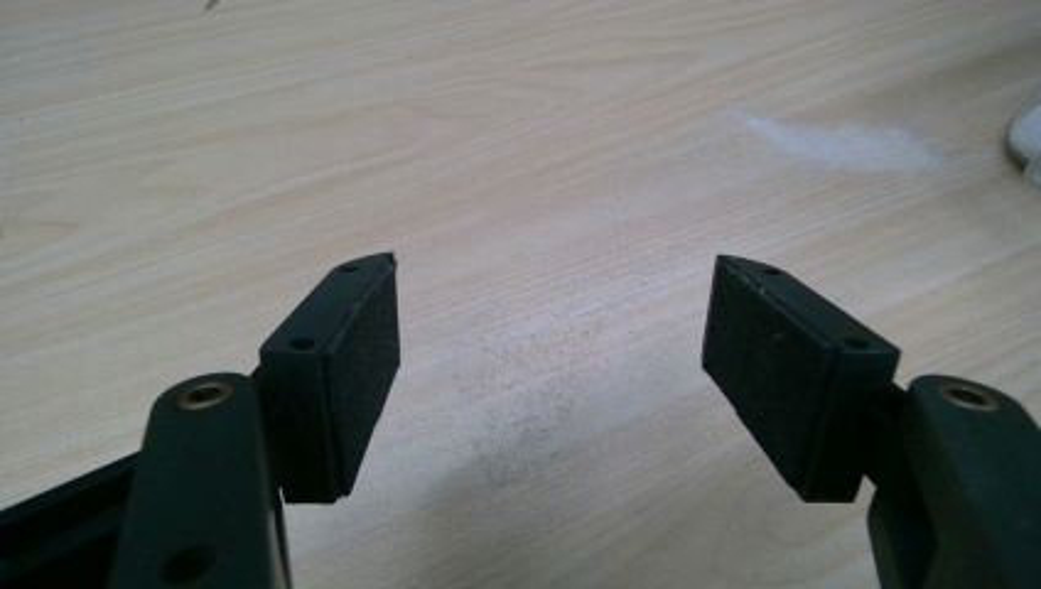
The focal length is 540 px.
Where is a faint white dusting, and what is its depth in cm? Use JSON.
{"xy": [855, 148], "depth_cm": 19.0}
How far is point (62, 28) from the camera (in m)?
0.254
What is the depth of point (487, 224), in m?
0.172
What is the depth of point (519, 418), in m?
0.133
